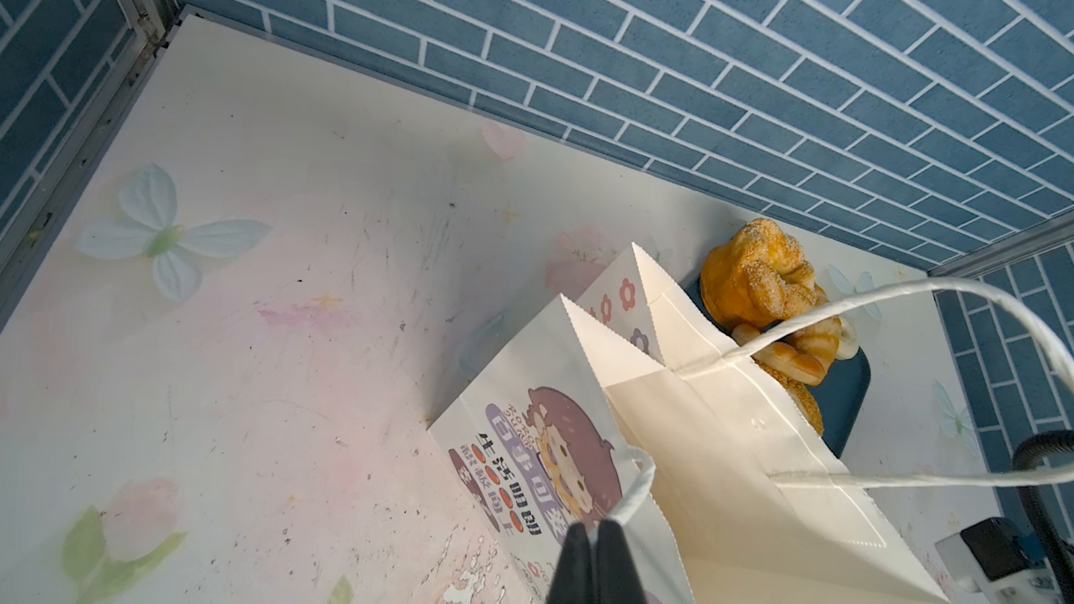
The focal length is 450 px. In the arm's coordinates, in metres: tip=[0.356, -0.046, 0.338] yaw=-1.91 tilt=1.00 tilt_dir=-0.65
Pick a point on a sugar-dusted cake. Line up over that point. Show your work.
Sugar-dusted cake: pixel (755, 280)
Going straight down, the gripper lands at: (409, 530)
Gap right in the picture ≈ 0.301 m
Gap up in the picture ≈ 0.215 m
Picture right, in the arm's axes = (cos(yaw), sin(yaw)) = (cos(-1.91), sin(-1.91)) = (-0.333, -0.943)
Picture up, in the arm's axes = (-sin(yaw), cos(yaw)) = (0.943, -0.333)
Move = gap right × picture right + gap up × picture up = 0.301 × (-0.333, -0.943) + 0.215 × (0.943, -0.333) = (0.103, -0.355) m
Goal = tip + move = (0.356, -0.046) + (0.103, -0.355) = (0.459, -0.401) m
Distance to move = √(0.103² + (-0.355)²) = 0.370 m
Lined up before the move (within 0.02 m)? 0.370 ≥ 0.02, so no
